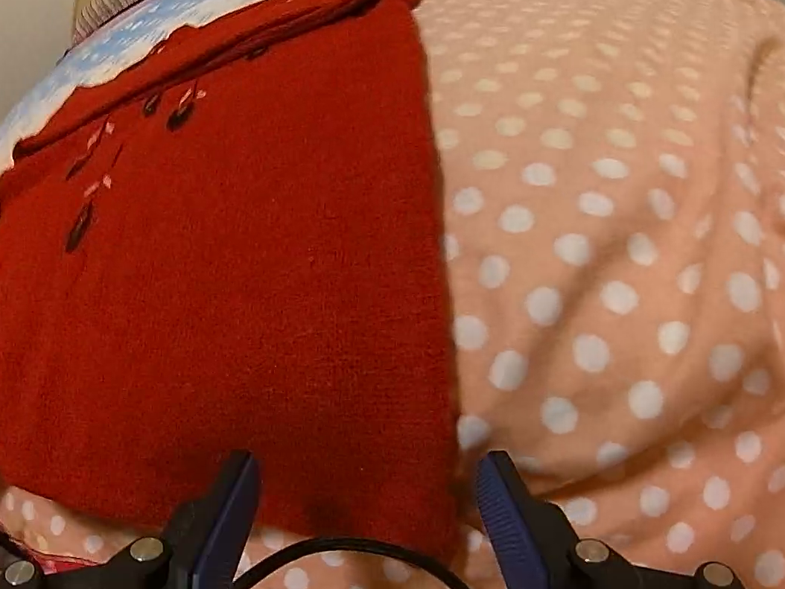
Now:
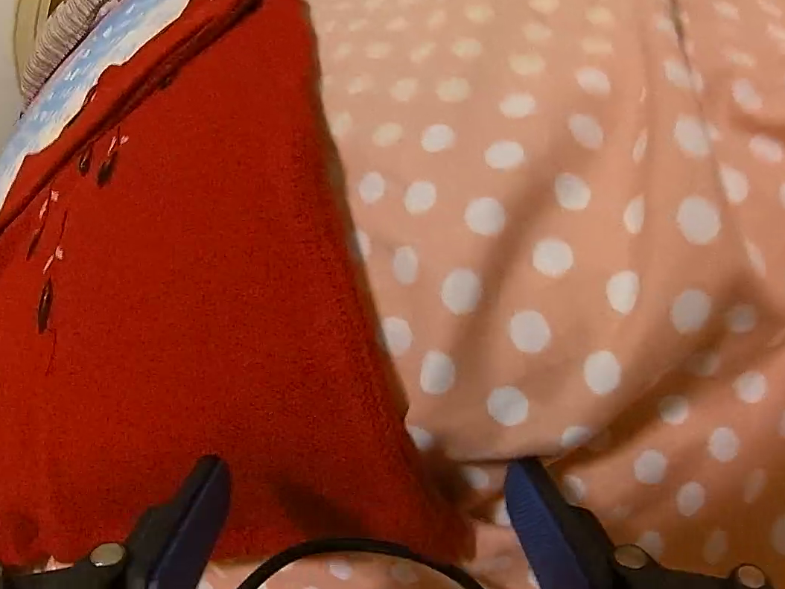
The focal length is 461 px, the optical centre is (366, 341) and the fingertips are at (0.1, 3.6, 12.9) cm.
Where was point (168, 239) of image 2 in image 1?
[235, 198]
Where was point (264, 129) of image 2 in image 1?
[363, 124]
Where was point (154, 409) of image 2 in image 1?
[180, 358]
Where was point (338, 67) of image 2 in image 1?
[446, 89]
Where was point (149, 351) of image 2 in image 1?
[189, 298]
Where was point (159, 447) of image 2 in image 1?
[176, 397]
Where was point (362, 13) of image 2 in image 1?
[472, 47]
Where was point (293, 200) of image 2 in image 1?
[386, 193]
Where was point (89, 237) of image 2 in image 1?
[144, 176]
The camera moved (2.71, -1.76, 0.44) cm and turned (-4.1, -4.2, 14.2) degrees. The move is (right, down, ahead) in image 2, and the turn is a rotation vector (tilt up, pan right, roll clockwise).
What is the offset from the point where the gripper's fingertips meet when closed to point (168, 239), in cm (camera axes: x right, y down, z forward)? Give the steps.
Match in image 1: (235, 198)
Lens distortion: too large to triangulate
Depth by eye ≈ 16.3 cm
Right of the camera ≈ -7.6 cm
Down from the camera ≈ -3.9 cm
Offset = (right, down, depth) - fingertips = (-7.6, -3.9, 16.3) - (0.1, 3.6, 12.9) = (-7.7, -7.5, 3.4) cm
Between the fingers? no
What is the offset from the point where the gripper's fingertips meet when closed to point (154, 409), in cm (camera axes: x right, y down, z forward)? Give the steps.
Match in image 1: (180, 358)
Lens distortion: too large to triangulate
Depth by eye ≈ 14.5 cm
Right of the camera ≈ -7.3 cm
Down from the camera ≈ 2.3 cm
Offset = (right, down, depth) - fingertips = (-7.3, 2.3, 14.5) - (0.1, 3.6, 12.9) = (-7.4, -1.3, 1.6) cm
Between the fingers? no
